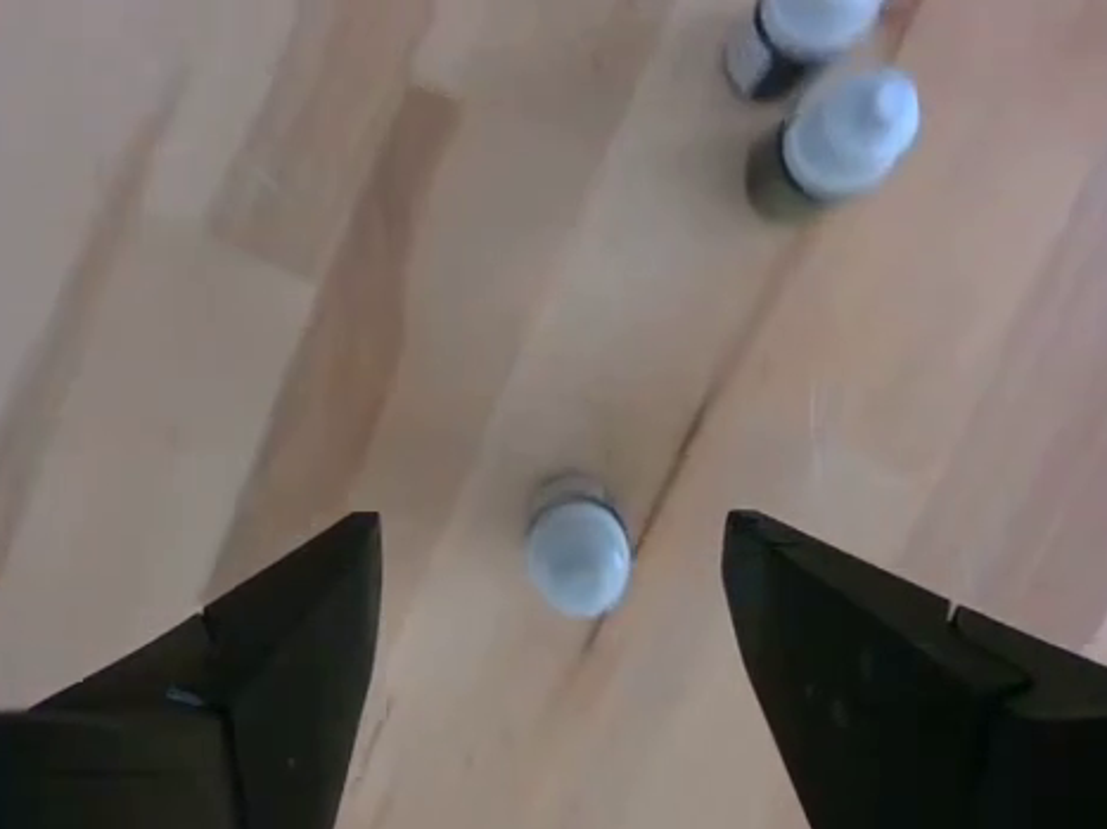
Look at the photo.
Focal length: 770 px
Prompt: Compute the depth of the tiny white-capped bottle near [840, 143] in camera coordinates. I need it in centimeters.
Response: 11.8 centimeters

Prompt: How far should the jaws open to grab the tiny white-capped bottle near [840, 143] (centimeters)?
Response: 1.7 centimeters

